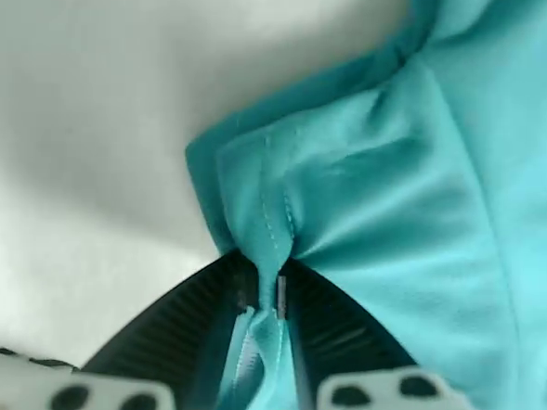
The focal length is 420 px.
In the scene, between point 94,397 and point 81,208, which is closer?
point 94,397

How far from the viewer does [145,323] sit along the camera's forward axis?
95mm

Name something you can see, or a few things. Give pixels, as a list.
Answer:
- teal shirt (413,192)

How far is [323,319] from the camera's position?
3.82 inches

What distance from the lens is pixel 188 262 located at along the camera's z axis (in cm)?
11.4

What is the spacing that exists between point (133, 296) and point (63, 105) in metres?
0.058

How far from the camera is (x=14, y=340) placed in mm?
144

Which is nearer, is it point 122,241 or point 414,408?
point 414,408

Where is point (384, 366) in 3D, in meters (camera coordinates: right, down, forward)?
(0.022, 0.032, 0.083)

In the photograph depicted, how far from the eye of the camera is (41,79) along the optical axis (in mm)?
90

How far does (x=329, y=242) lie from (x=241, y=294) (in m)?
0.029

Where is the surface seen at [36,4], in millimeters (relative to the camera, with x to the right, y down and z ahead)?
(-46, -39, 82)

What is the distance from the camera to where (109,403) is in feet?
0.229

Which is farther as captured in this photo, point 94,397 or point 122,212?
point 122,212

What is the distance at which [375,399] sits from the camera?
0.234 ft

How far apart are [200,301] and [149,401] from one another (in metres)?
0.032

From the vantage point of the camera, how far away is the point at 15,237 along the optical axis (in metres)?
0.117
